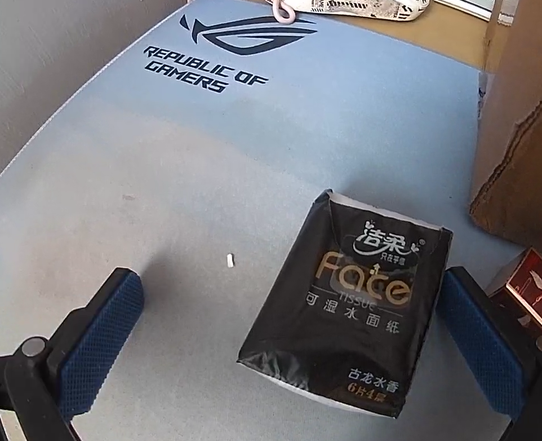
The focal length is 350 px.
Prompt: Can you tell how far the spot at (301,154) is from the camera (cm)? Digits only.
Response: 14.6

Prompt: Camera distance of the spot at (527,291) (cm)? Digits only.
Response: 8.8

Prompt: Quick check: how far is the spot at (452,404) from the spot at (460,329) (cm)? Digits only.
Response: 2.9

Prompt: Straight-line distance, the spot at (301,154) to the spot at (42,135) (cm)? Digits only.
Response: 14.7

